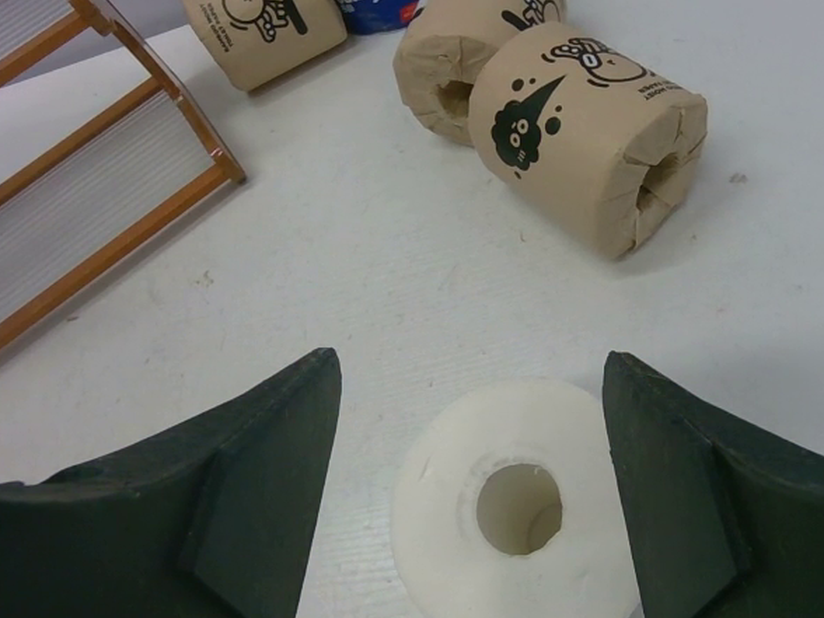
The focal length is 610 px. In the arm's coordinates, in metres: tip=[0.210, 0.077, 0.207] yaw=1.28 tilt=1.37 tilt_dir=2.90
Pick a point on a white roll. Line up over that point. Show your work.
White roll: at (509, 513)
Going straight down, the gripper lands at: (543, 458)
Error right in the image ≈ -0.017 m
Error up in the image ≈ -0.019 m
Image right, in the arm's axes = (cos(yaw), sin(yaw)) = (cos(1.28), sin(1.28)) = (0.287, 0.958)
Image up, in the arm's axes = (-sin(yaw), cos(yaw)) = (-0.958, 0.287)
Move = error right × image right + error up × image up = -0.017 × (0.287, 0.958) + (-0.019) × (-0.958, 0.287) = (0.013, -0.022) m
Goal = tip + move = (0.210, 0.077) + (0.013, -0.022) = (0.223, 0.055) m
Distance to move = √(0.013² + (-0.022)²) = 0.026 m
Lined up already (within 0.02 m)? 0.026 ≥ 0.02, so no
